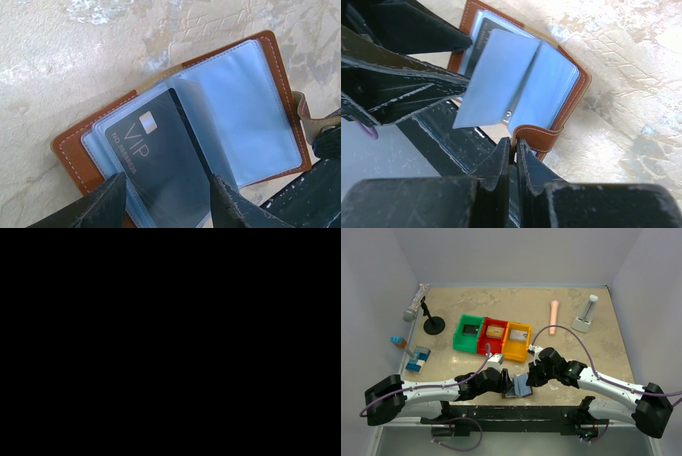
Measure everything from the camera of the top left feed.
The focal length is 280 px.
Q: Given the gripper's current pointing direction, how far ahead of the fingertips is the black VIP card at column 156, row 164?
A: 0.015 metres
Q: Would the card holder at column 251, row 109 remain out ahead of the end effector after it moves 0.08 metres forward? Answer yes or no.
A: No
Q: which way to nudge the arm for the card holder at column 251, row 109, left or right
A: Right
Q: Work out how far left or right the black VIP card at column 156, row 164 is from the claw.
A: 0.007 metres left
